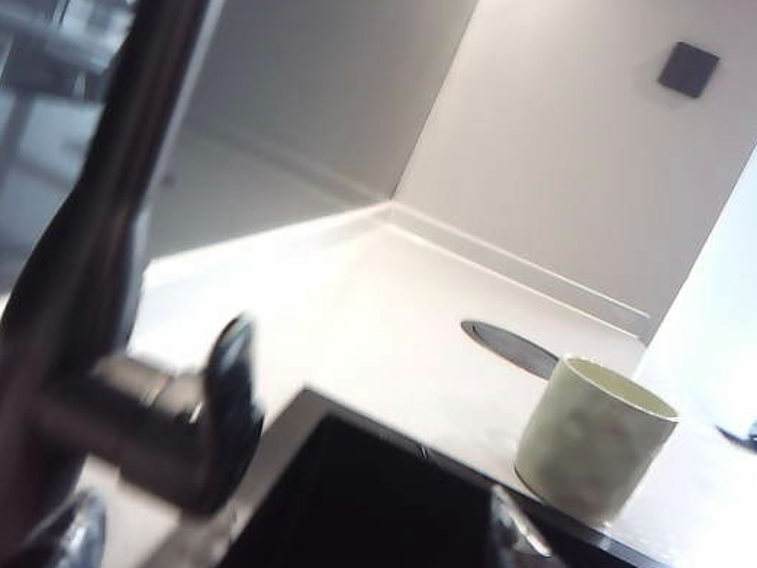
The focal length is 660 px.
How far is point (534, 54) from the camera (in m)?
1.271
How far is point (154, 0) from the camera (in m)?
0.195
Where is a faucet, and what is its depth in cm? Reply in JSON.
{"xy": [63, 399], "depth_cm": 20.5}
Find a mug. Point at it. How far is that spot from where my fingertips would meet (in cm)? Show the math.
Where the fingertips would meet: at (293, 515), depth ≈ 9.5 cm
Mug: at (598, 428), depth ≈ 45.5 cm
Forward = object depth - fingertip depth = 45.5 - 9.5 = 36.0 cm
Right of the fingertips ≈ 17.5 cm
Down from the fingertips ≈ 8.3 cm
Straight-line distance = √(forward² + right² + down²) = √(36.0² + 17.5² + 8.3²) = 40.9 cm
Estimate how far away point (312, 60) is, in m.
0.608
